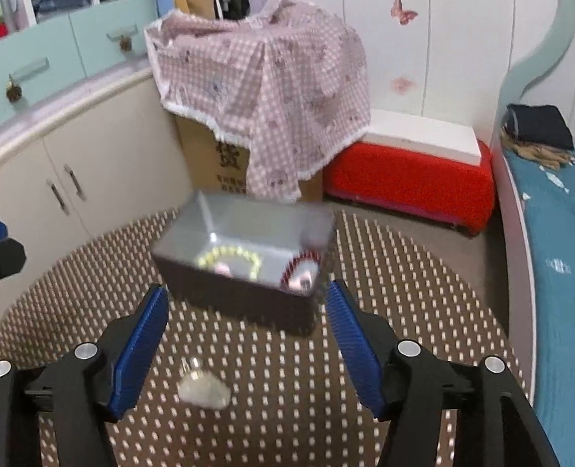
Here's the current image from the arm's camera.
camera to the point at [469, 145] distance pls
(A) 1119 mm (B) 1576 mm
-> (A)
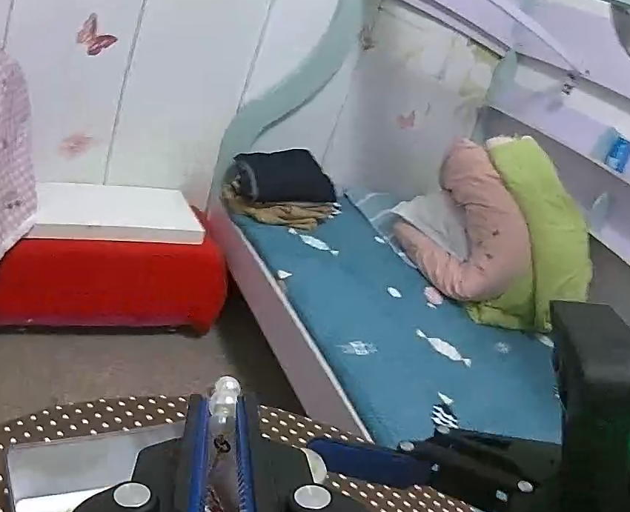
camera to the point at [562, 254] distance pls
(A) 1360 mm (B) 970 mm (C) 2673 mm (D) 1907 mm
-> (A)
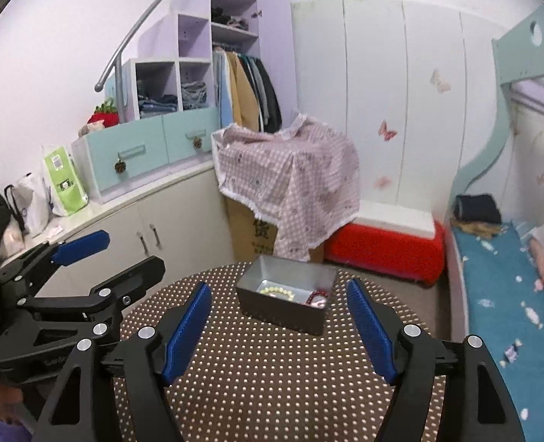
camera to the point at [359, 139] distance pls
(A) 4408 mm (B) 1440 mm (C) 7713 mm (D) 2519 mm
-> (B)
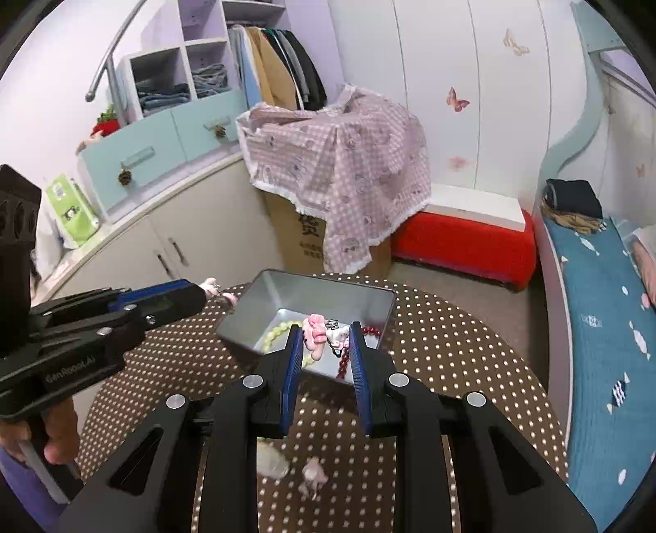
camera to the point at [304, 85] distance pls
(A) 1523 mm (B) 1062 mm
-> (B)
